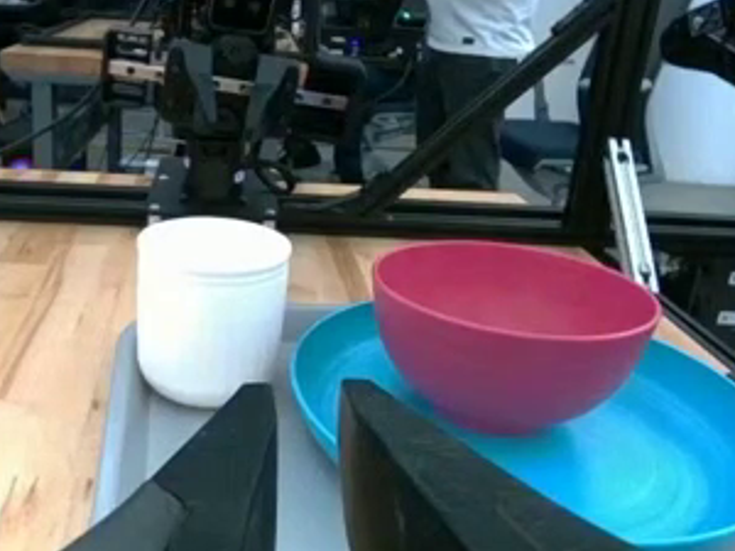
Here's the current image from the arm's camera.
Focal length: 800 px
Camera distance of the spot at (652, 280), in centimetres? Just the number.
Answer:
73.4
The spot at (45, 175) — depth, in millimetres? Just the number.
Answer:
838
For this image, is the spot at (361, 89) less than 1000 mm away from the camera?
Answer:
Yes.
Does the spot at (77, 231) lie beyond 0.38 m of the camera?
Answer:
Yes.
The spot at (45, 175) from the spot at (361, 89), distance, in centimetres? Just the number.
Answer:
43.0
